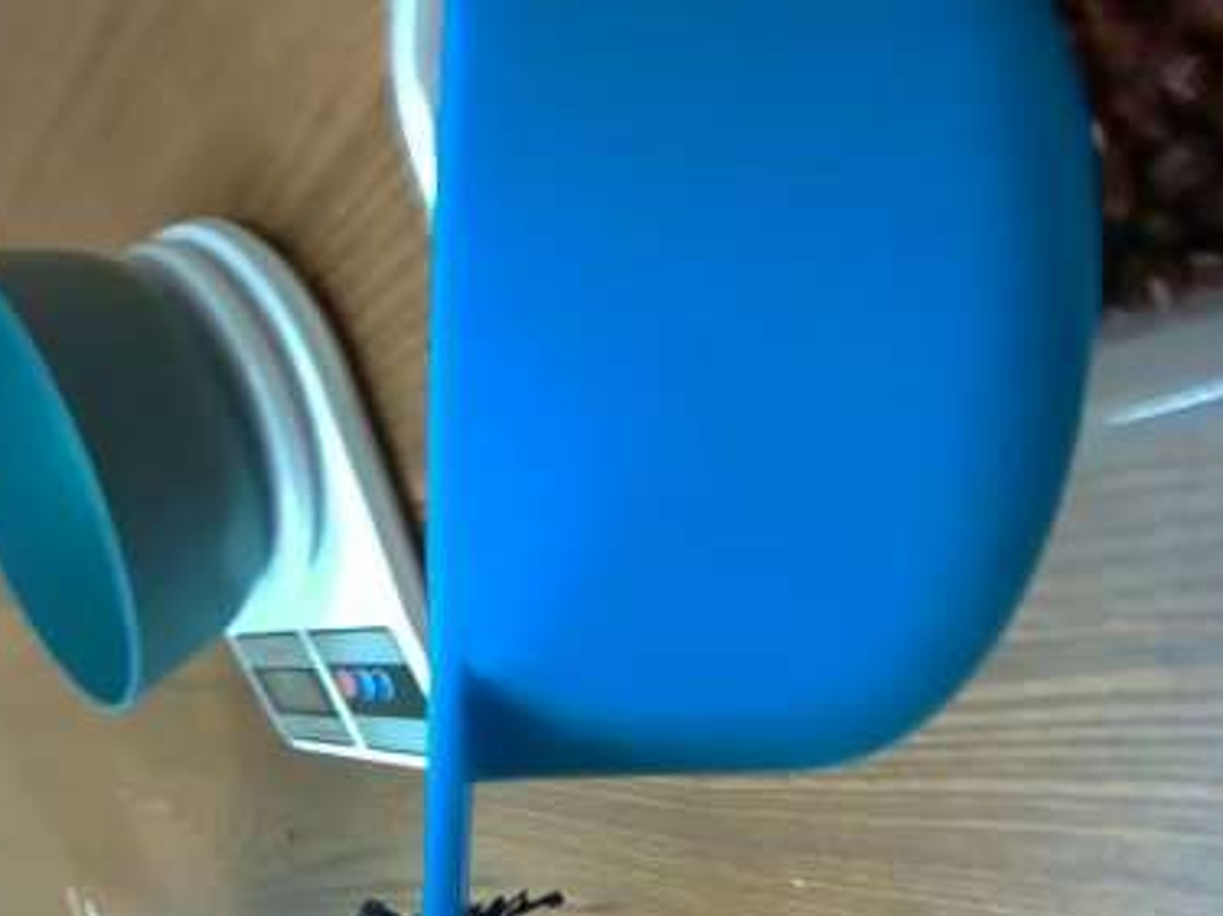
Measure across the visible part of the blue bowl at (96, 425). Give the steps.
Real span ≈ 13.7 cm
Opposite edges: (26, 251), (188, 657)
Span in pixels = √((188 - 26)² + (657 - 251)²) = 437 px
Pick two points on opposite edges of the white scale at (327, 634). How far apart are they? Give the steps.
Real span ≈ 21.3 cm
Opposite edges: (220, 223), (365, 758)
Span in pixels = √((365 - 220)² + (758 - 223)²) = 554 px
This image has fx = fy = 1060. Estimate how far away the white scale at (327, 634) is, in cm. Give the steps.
Depth = focal length · real span / span in pixels = 1060 · 21.3 / 554 = 40.8 cm
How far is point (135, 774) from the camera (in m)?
0.774
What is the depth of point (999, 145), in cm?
8.2
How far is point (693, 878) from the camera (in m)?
0.326
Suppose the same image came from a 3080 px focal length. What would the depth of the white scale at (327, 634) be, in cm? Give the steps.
Depth = focal length · real span / span in pixels = 3080 · 21.3 / 554 = 118.4 cm
